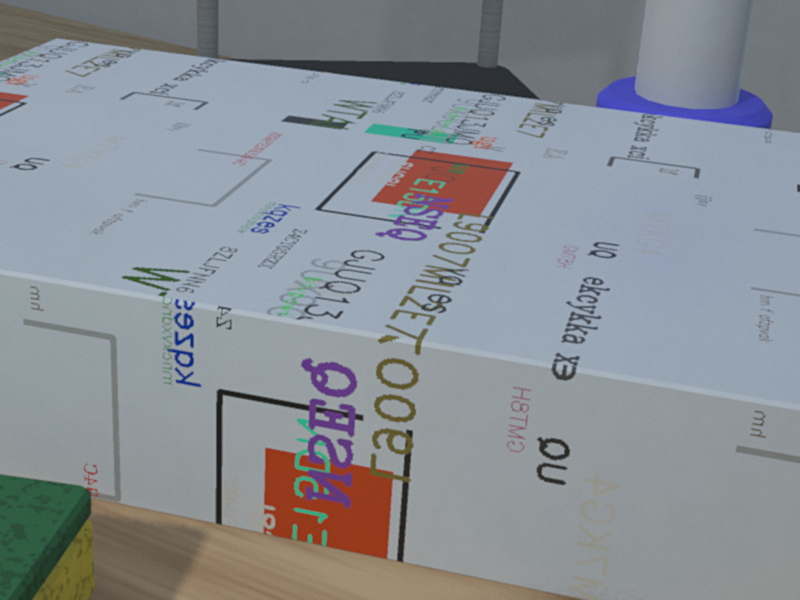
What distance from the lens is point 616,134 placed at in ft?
1.30

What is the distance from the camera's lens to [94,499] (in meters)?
0.29

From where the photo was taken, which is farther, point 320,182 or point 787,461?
point 320,182

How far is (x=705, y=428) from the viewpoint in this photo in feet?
0.81

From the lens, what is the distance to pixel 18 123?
37.1 centimetres

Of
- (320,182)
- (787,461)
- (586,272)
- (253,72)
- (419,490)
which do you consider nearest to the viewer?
(787,461)

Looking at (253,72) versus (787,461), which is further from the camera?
(253,72)

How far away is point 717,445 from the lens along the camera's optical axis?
0.25 m

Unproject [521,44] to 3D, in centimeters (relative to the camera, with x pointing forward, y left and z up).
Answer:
(312.7, -28.9, 60.8)

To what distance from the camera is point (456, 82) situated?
1704mm

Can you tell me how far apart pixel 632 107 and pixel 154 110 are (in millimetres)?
195

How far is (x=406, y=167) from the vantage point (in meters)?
0.36

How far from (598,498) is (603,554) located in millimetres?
13

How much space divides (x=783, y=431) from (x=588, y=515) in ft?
0.14

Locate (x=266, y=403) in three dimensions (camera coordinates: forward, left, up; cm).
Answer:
(27.1, 2.8, -2.1)

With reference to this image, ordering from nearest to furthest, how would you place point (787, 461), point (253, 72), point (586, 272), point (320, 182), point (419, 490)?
1. point (787, 461)
2. point (419, 490)
3. point (586, 272)
4. point (320, 182)
5. point (253, 72)

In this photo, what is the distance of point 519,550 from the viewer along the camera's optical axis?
269 mm

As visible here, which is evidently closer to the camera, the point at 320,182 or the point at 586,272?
the point at 586,272

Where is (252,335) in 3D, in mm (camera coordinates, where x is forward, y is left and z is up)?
(266, 30, -7)

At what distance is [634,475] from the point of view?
256 mm

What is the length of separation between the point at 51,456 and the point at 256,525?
0.05 metres

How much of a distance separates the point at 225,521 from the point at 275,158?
11.2 cm
